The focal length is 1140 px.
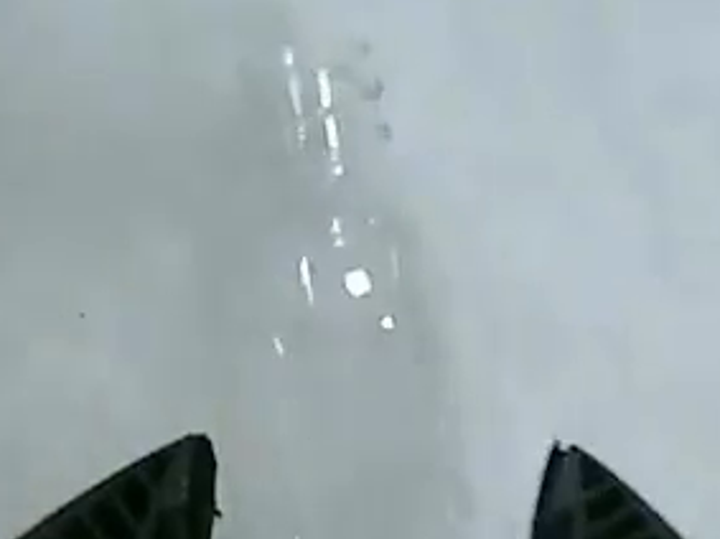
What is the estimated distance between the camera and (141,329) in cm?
18.2

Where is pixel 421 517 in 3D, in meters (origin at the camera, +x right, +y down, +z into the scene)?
(0.010, 0.042, 0.194)

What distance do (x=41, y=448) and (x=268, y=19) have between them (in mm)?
80

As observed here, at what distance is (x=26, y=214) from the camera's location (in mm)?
175

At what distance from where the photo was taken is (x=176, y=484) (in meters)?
0.125

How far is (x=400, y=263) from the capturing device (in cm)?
17.8

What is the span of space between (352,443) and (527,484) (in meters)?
0.030

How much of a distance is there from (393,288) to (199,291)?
0.030m

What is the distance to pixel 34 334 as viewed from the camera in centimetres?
18.2

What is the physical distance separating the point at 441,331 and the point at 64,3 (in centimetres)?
7.5

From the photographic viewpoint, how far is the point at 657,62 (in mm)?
169

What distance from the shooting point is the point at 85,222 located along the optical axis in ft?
0.577

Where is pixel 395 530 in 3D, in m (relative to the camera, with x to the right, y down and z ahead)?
(0.006, 0.045, 0.195)

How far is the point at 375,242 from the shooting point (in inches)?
6.99
